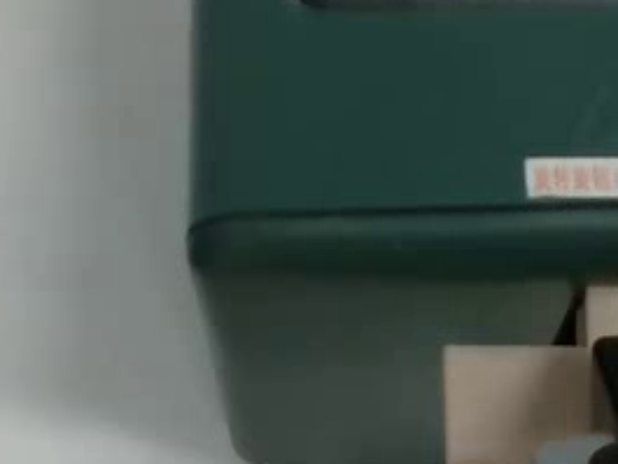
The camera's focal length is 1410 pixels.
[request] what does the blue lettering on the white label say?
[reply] The lettering on the white label is reddish, not blue, and it's too blurry to read reliably.
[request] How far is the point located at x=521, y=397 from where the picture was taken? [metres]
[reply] 0.215 m
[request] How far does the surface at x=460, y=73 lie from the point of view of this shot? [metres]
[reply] 0.209 m
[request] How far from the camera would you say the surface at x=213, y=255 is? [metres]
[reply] 0.206 m
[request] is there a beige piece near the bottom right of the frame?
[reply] Yes, there's a flat beige piece at the bottom right.
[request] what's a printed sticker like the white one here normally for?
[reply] A printed sticker like that normally gives information or instructions about the thing it's stuck to.
